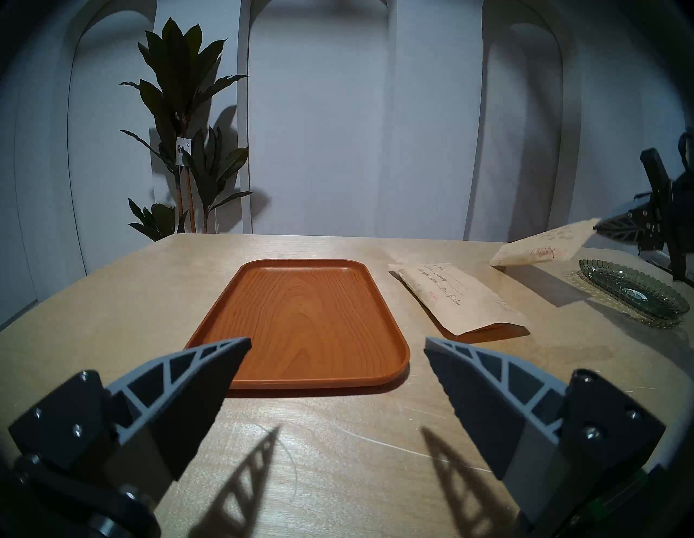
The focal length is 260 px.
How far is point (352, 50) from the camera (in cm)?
136.0
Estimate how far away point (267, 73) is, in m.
1.366
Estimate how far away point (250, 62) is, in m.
1.334
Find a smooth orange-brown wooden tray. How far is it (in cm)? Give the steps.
Pixel: (316, 318)
Opposite edges: (200, 324), (395, 323)
Size in pixels = √((395 − 200)² + (324 − 323)²) = 195 px
Real size ≈ 17.2 cm
Depth = focal length × real size / size in pixels = 260 × 17.2 / 195 = 22.9 cm
